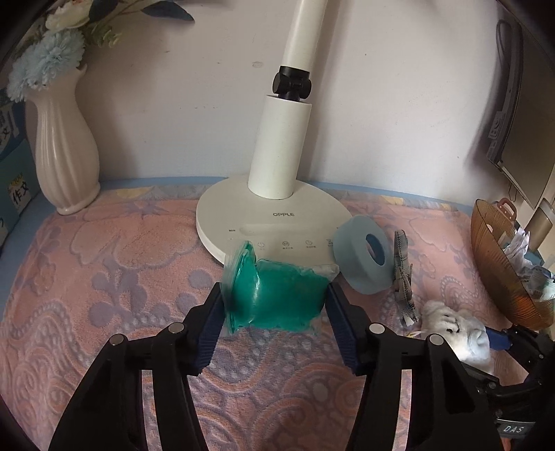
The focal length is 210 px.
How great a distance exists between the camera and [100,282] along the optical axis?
11.6 centimetres

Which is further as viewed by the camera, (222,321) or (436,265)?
(436,265)

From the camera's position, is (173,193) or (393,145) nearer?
(173,193)

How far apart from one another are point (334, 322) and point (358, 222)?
0.092 metres

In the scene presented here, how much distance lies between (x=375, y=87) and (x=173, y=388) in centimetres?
33.3

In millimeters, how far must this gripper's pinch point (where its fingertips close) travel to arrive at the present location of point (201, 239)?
72

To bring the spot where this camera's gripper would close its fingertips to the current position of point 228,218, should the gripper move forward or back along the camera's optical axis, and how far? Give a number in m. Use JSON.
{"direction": "forward", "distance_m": 0.045}

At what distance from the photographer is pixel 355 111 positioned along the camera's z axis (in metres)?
0.237

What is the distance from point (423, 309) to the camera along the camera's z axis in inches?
6.03

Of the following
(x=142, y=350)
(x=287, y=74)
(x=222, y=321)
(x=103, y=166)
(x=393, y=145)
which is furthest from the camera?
(x=393, y=145)

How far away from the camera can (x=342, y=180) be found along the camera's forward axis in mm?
314

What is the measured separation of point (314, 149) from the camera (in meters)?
0.271

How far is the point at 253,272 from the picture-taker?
106 mm

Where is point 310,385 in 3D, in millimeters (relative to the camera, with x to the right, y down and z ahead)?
(22, 94, 105)

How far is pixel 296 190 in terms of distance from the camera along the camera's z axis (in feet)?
0.775

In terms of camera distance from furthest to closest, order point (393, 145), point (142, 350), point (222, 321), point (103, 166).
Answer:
point (393, 145), point (103, 166), point (222, 321), point (142, 350)

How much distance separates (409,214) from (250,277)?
27.3 centimetres

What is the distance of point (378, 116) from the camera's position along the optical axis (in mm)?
243

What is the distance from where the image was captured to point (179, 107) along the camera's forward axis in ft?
0.653

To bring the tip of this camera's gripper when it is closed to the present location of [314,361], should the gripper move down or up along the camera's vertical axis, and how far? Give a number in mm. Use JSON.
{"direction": "down", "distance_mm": 49}

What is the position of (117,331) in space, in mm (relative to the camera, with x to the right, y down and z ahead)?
(-102, 65, 98)

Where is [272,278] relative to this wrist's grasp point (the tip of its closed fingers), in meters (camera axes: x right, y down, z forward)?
(-0.001, -0.011, -0.025)

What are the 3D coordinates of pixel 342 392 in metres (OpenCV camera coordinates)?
(0.043, 0.103, 0.102)

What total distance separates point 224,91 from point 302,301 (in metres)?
0.226

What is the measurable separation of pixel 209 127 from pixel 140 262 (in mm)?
173

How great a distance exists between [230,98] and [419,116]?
28.3 cm

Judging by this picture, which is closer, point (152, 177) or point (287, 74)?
point (287, 74)
